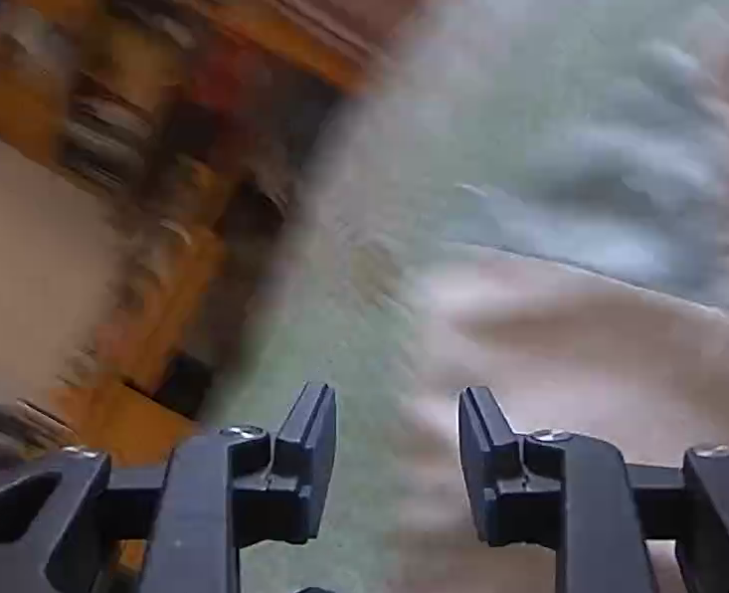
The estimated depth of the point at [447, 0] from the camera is 5ft.
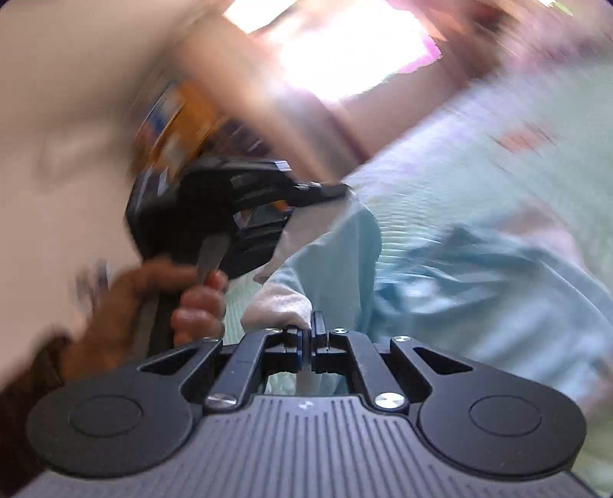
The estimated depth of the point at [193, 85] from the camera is 7ft.
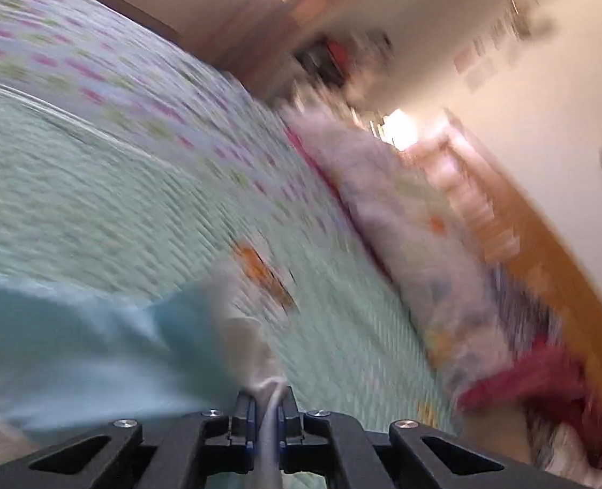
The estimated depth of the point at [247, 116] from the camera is 4ft.
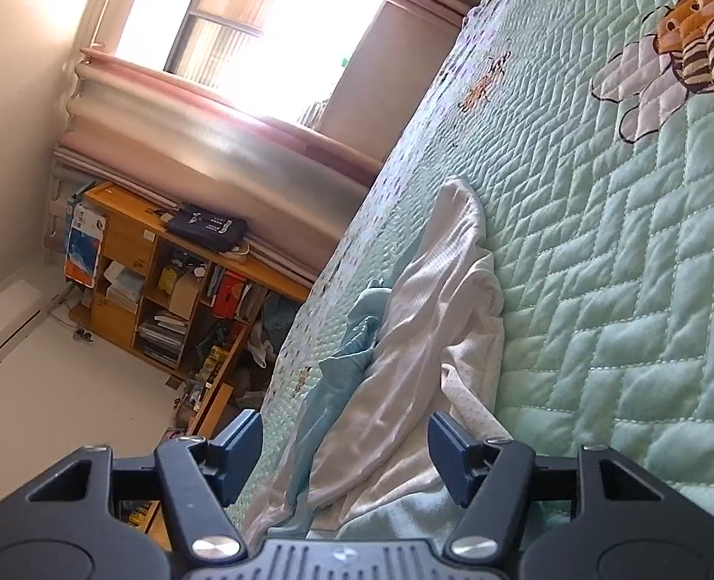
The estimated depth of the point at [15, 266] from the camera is 8ft.
